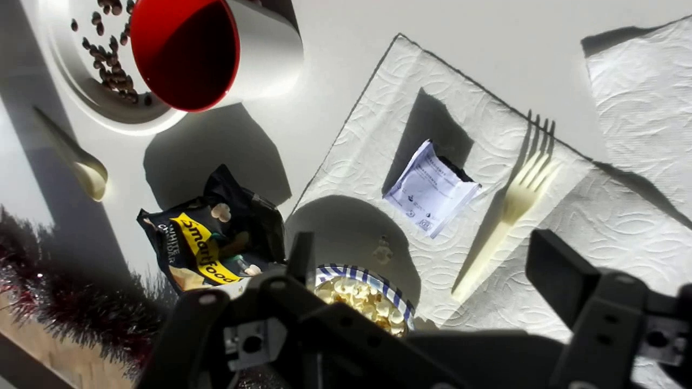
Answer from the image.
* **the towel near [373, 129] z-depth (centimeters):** 36.5
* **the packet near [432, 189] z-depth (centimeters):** 34.0
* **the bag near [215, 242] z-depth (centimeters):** 40.0
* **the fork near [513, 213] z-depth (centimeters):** 34.0
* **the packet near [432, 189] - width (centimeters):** 6.0
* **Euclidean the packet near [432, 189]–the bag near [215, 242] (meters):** 0.221
